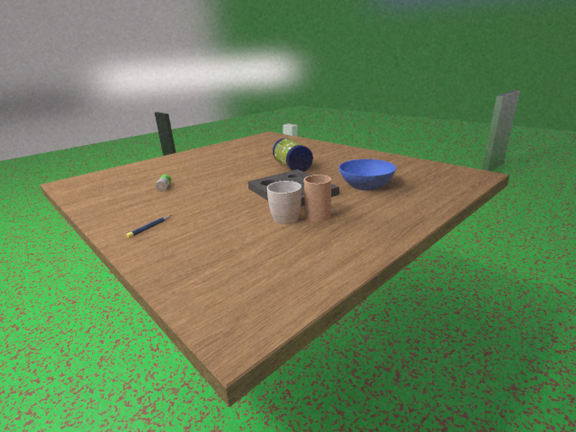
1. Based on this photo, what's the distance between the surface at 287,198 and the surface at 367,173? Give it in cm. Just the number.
30.2
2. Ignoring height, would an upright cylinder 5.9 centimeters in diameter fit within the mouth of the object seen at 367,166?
Yes
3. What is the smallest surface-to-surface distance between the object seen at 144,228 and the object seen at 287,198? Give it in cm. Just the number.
19.7
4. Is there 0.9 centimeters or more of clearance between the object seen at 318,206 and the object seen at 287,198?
No
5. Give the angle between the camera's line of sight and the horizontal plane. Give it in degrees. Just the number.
25
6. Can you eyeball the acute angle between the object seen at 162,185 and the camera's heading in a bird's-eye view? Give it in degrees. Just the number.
4
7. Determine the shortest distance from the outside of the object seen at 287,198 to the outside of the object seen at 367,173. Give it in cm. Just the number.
15.0
